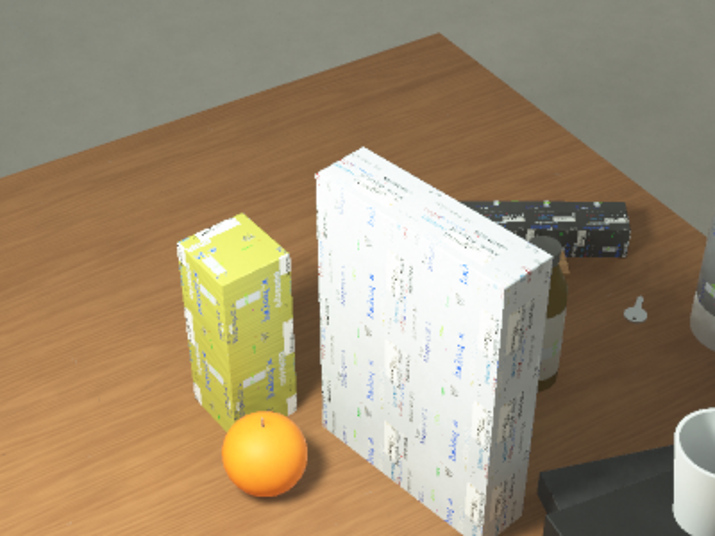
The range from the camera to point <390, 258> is 1.022 meters.
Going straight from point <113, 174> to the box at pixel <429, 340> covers 0.627 meters.
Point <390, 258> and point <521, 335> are 0.115 meters apart.
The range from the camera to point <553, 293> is 1.192 meters.
